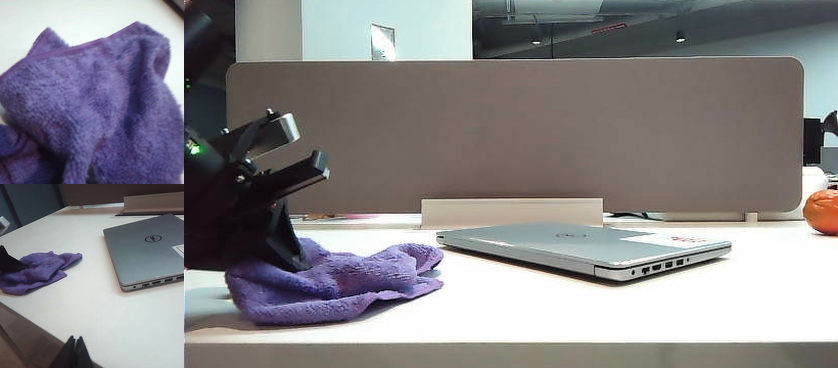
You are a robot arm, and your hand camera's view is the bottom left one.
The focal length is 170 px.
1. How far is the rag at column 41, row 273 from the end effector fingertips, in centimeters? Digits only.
34.2
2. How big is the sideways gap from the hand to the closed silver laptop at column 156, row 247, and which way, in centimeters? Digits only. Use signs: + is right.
14.9
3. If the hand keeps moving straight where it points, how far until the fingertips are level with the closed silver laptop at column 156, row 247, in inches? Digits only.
12.7
